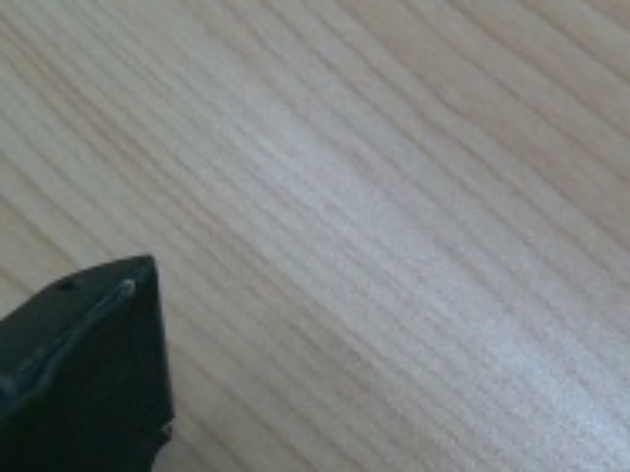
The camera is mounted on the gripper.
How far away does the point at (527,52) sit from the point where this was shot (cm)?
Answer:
I'd estimate 12.6 centimeters.
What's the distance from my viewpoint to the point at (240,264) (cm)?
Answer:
Close to 11.6 centimeters.
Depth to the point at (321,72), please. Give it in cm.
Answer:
The point at (321,72) sits about 13.2 centimeters away.
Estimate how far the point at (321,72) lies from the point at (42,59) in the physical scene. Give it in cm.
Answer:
Straight line: 5.2 centimeters.
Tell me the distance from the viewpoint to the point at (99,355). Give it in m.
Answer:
That's 0.077 meters.
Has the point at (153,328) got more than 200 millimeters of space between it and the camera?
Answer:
No
